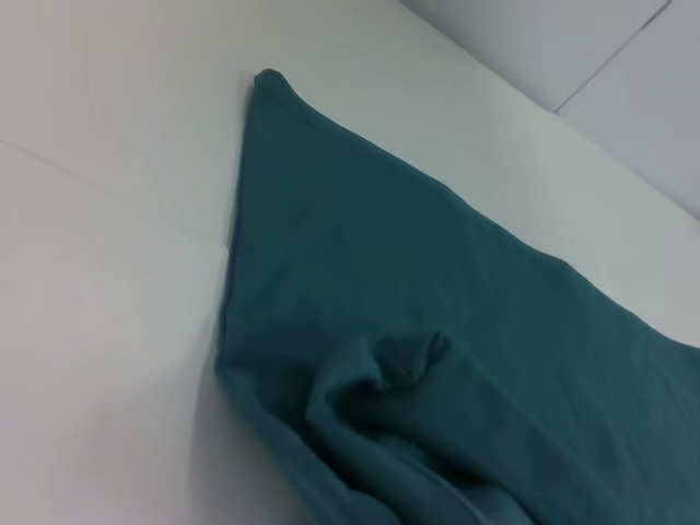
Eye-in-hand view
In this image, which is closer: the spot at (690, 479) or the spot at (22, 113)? the spot at (22, 113)
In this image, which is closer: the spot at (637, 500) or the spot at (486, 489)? the spot at (486, 489)
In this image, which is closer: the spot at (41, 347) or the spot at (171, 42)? the spot at (41, 347)
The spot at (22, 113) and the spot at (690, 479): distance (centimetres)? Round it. 50 cm
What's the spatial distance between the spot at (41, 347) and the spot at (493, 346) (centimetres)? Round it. 29 cm
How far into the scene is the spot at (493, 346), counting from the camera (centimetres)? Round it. 44 cm
